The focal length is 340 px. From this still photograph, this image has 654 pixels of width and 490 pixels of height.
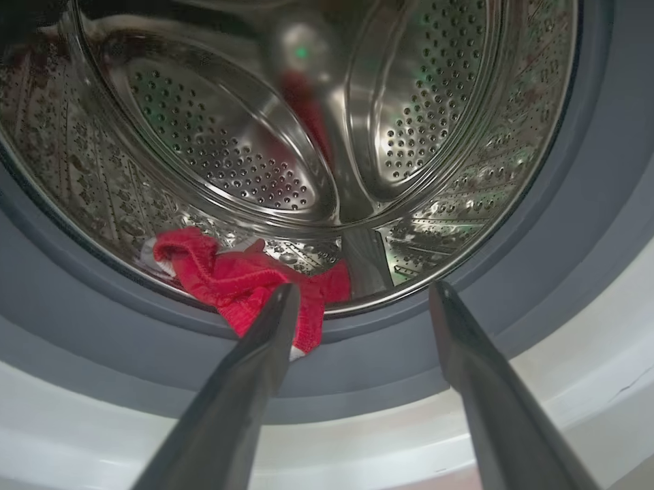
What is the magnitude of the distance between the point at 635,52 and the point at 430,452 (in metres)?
0.276

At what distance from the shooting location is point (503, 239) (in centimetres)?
19.9

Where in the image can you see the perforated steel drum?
[234, 136]

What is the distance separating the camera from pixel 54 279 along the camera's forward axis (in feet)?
0.607

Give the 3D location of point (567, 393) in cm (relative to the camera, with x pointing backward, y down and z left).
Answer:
(-20.8, 10.0, -16.1)

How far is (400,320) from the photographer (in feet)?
0.791

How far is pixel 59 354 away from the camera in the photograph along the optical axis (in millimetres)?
168

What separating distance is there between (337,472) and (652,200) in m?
0.271

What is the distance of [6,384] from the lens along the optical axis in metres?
0.179

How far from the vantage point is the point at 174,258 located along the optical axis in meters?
0.256

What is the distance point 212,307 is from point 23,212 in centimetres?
11.8

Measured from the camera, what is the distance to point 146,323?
21.2 cm

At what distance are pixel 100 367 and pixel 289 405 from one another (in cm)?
10.5

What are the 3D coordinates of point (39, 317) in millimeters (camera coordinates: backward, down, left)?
(-168, 34, 135)

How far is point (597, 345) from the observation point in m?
0.186

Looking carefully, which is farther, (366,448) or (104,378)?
(366,448)

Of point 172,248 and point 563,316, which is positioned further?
point 172,248
